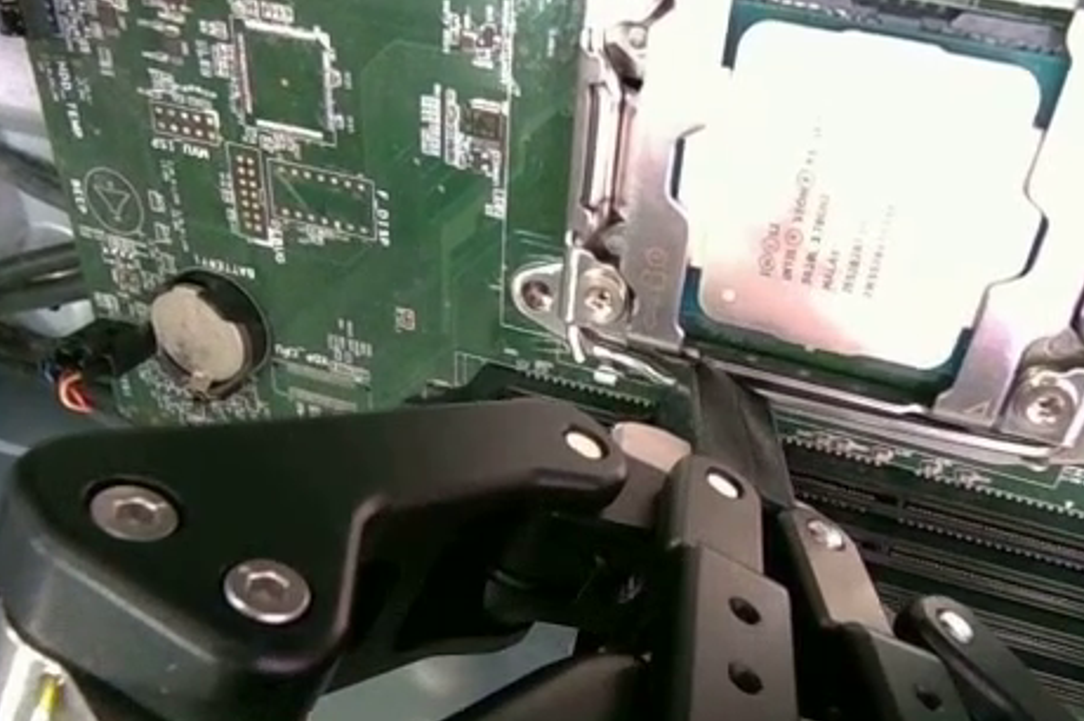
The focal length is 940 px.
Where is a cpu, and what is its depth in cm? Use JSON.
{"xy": [880, 189], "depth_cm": 12.7}
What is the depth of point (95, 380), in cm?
18.3
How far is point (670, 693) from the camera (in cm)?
8.1
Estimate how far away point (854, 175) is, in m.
0.126
